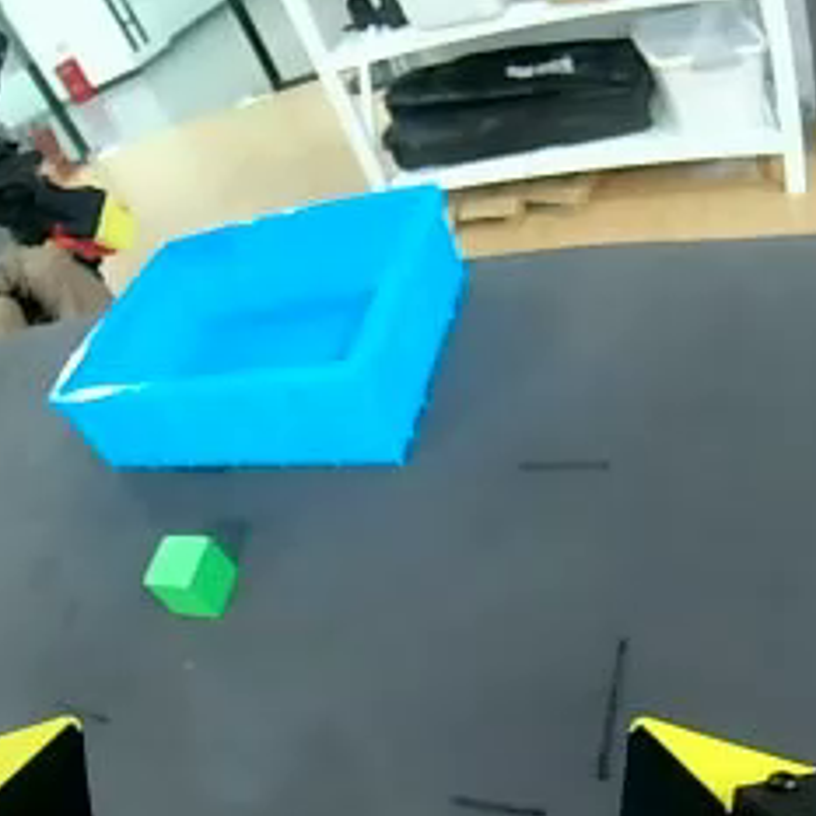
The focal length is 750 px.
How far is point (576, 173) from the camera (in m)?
1.794
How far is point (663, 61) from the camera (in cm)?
142.7
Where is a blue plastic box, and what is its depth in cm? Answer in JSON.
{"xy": [274, 341], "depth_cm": 50.2}
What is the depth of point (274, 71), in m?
3.362
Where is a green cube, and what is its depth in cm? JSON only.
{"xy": [190, 572], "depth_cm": 35.1}
